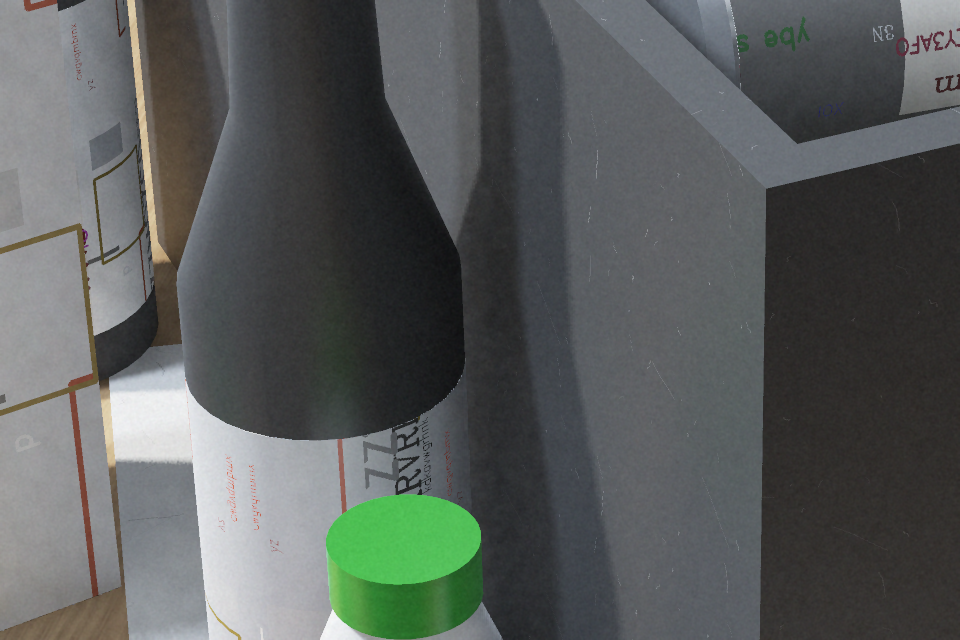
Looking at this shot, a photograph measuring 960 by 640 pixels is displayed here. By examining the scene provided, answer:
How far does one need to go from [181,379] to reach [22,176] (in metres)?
0.161

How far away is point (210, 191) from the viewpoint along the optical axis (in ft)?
2.226

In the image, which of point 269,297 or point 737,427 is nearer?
point 737,427

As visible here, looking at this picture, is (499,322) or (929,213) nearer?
(929,213)

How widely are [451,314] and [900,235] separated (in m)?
0.144

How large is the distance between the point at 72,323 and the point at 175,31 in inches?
5.48

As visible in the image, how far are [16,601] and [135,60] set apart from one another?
12.27 inches

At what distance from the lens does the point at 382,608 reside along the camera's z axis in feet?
2.059

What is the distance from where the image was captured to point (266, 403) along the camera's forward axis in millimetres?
680

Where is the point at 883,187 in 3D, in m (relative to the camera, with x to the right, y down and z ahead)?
(0.069, -0.023, 0.562)

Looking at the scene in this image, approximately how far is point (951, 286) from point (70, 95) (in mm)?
356

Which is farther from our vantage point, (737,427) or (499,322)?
(499,322)

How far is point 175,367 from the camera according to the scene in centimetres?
92.5

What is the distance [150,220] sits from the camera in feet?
3.282

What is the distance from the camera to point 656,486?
0.634 m

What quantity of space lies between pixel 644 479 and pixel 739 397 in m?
0.059

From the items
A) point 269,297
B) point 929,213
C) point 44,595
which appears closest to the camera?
point 929,213

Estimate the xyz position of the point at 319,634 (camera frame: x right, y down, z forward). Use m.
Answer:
(-0.034, 0.067, 0.708)

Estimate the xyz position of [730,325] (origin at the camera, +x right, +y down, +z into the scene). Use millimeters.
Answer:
(44, 1, 580)

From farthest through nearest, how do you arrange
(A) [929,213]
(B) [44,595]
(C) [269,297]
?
(B) [44,595] > (C) [269,297] > (A) [929,213]

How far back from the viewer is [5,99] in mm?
757

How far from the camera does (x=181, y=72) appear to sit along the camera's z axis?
0.911m

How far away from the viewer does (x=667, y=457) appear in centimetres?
62.5
